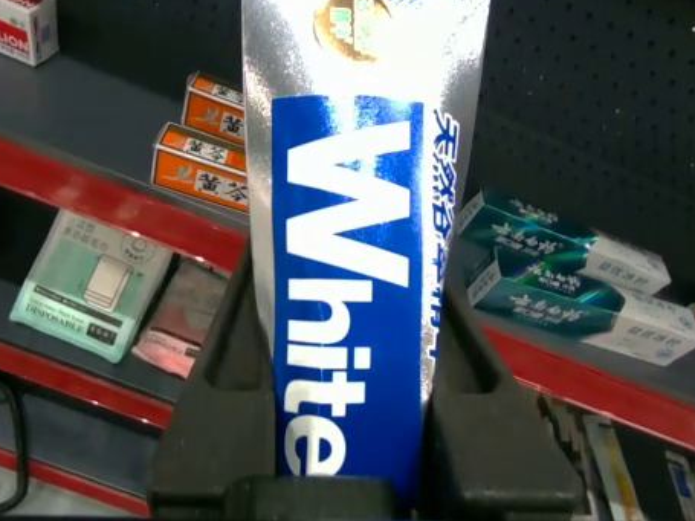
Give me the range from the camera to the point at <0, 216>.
78.0cm.

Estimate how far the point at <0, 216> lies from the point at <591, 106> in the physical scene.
89.4cm.

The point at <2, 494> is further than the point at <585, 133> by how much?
26.7cm.

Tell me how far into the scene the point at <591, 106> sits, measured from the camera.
63.9cm.

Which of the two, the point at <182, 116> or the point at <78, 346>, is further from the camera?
The point at <78, 346>.

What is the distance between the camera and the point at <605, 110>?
64.2cm.

